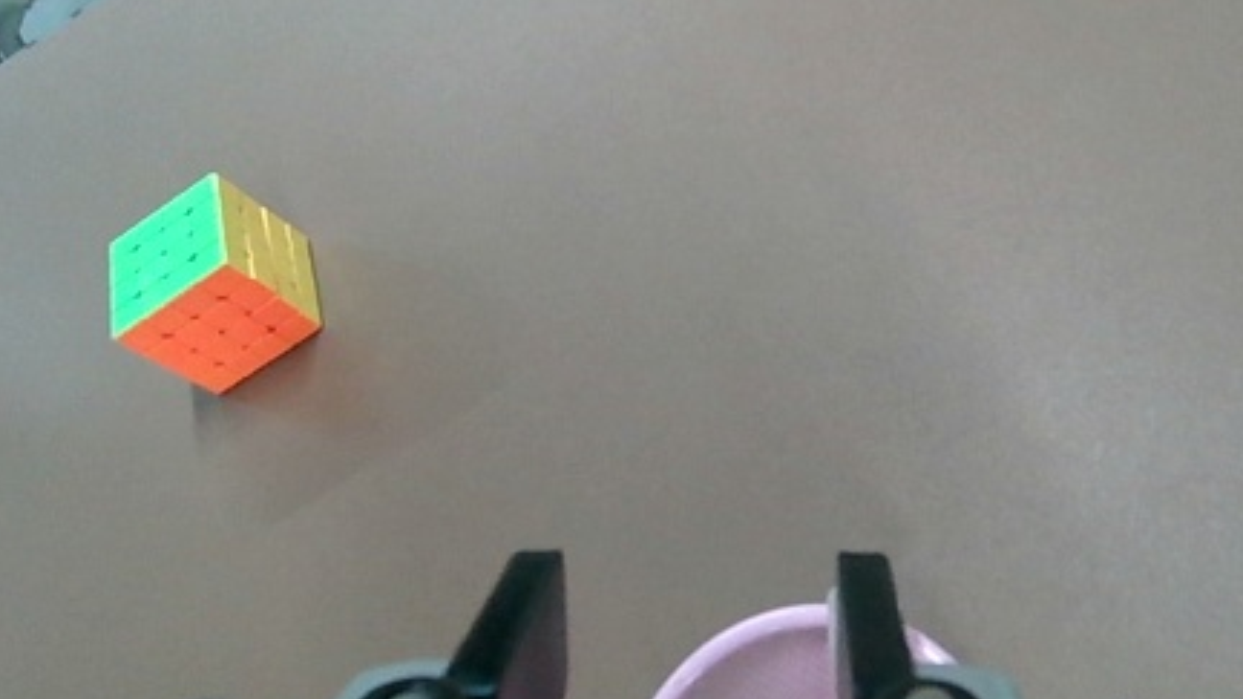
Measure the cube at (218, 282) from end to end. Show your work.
Physical size ≈ 9.0 cm
Edge pixels: (125, 345), (297, 230)
Apparent size = √((297 - 125)² + (345 - 230)²) = 207 px
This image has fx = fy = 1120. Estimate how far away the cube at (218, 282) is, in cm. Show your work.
Distance = focal length · physical size / apparent size = 1120 · 9.0 / 207 = 48.7 cm
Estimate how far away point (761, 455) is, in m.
0.380
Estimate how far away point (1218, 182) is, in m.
0.364
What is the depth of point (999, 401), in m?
0.356
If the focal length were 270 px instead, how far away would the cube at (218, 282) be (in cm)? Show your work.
Distance = focal length · physical size / apparent size = 270 · 9.0 / 207 = 11.7 cm
